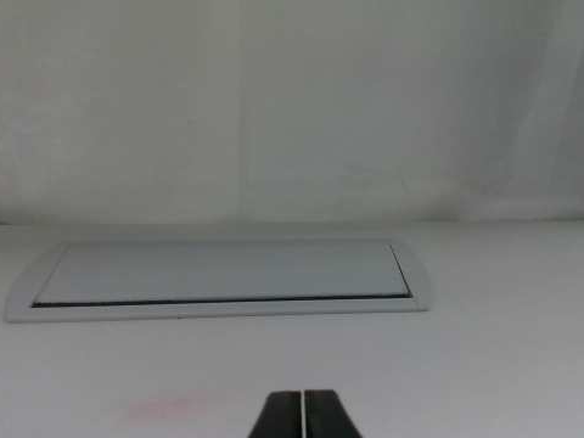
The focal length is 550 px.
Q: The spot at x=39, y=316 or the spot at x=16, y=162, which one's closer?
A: the spot at x=39, y=316
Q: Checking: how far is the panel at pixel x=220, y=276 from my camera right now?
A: approximately 48.9 cm
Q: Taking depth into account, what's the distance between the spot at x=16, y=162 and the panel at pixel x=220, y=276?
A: approximately 23.7 cm
